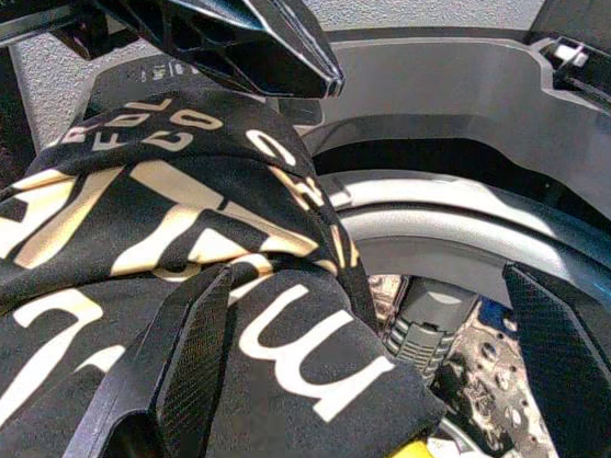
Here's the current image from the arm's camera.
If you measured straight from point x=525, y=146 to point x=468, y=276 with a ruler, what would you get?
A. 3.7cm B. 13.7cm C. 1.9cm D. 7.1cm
B
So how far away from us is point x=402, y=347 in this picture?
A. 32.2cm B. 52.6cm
B
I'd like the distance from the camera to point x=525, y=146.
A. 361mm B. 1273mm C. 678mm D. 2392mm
A
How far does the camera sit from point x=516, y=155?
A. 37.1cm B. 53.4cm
A
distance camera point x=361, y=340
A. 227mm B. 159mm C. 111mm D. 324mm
C
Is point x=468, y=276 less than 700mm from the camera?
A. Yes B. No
A
